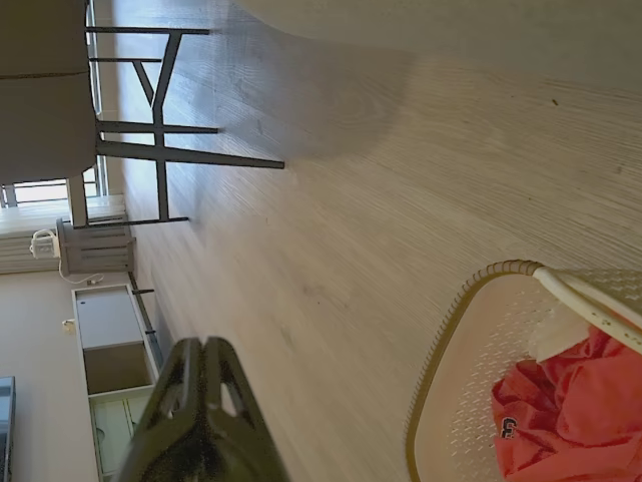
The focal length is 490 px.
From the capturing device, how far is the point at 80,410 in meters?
2.251

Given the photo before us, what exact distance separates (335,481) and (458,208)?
2.218ft

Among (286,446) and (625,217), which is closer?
(625,217)

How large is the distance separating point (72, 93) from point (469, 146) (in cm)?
68.9

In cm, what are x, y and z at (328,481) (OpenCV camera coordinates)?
(1.6, 52.8, 109.4)

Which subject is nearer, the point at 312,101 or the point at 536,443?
the point at 536,443

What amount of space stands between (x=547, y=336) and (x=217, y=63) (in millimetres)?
1258

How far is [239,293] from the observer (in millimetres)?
1507

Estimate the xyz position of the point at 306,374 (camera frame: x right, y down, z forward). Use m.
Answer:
(-0.032, 0.302, 1.136)

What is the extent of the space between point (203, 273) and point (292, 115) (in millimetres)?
948

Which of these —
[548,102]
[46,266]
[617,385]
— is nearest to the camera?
[617,385]

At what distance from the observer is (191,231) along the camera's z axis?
1975 millimetres

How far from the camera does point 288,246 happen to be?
115.0 cm

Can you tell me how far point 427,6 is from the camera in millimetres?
244

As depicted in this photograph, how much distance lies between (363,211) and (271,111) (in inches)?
17.02

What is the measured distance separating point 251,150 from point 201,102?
479 mm

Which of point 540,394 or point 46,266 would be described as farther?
point 46,266

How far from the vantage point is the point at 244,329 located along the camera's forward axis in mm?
1479

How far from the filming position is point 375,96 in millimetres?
818

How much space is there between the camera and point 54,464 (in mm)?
1980

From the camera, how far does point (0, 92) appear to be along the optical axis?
0.780 metres

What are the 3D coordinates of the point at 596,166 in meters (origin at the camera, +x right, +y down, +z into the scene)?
(0.246, -0.067, 0.528)

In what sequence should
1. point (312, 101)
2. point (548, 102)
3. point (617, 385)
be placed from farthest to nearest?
1. point (312, 101)
2. point (548, 102)
3. point (617, 385)
